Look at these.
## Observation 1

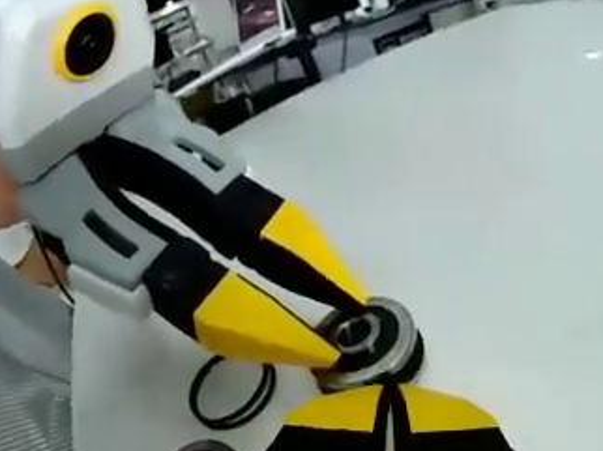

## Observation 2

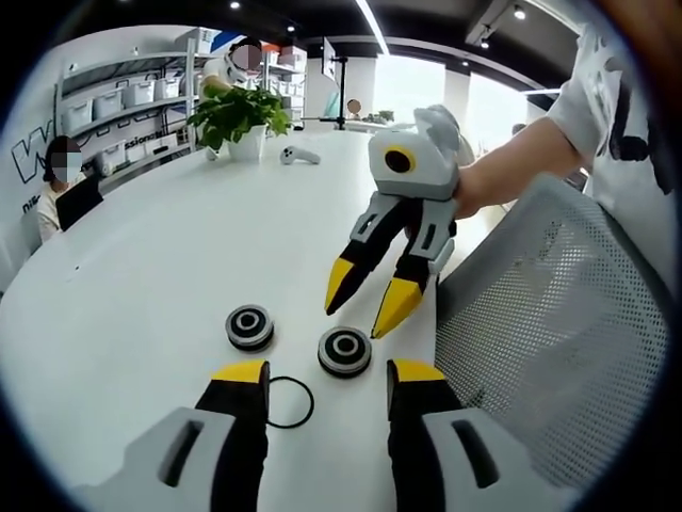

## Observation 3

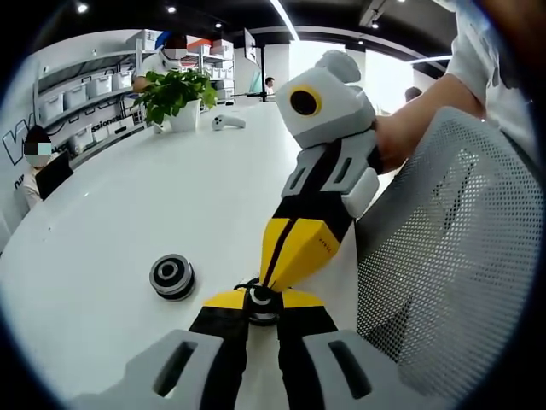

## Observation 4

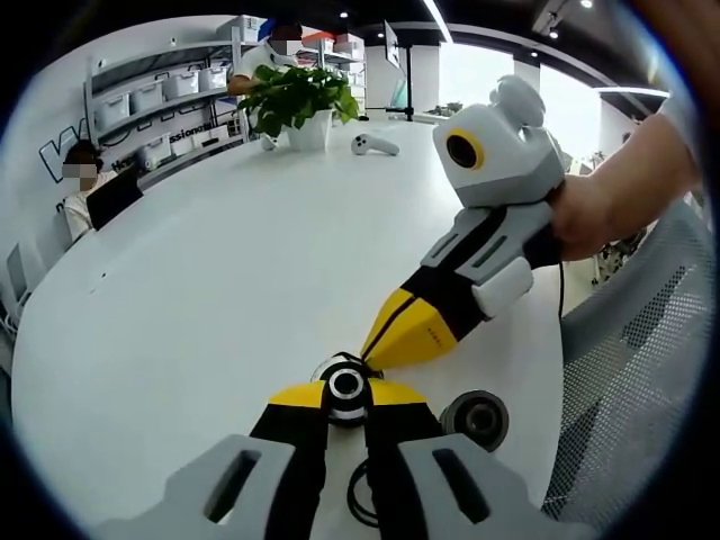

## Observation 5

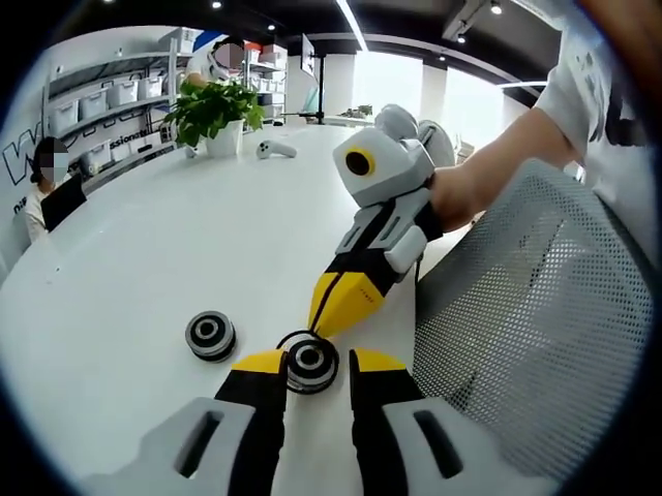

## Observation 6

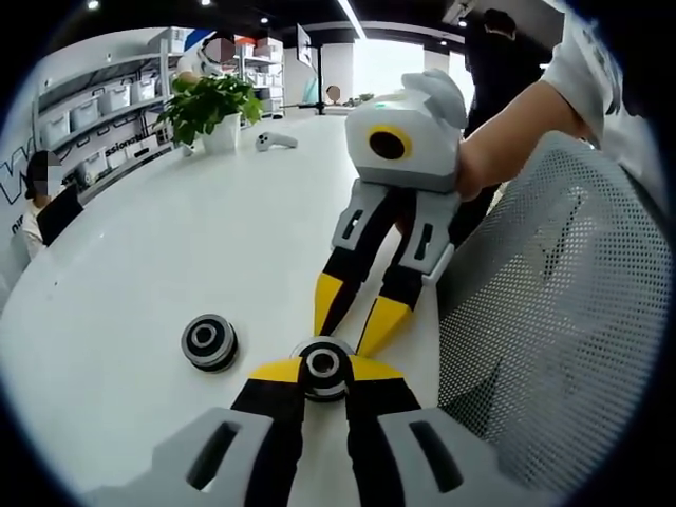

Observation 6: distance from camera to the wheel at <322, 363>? approx. 0.124 m
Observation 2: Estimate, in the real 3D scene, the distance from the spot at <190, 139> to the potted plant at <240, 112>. approx. 1.915 m
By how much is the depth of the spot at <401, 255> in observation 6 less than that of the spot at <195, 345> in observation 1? 0.069 m
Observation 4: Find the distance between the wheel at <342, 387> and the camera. approx. 0.124 m
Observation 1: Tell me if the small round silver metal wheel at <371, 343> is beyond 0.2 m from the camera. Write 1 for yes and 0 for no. 0
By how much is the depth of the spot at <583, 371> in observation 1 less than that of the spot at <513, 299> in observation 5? 0.028 m
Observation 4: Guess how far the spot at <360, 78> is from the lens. approx. 3.232 m
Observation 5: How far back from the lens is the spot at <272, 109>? approx. 3.443 m
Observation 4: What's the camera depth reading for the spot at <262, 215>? approx. 0.324 m
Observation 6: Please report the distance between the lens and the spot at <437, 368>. approx. 0.137 m
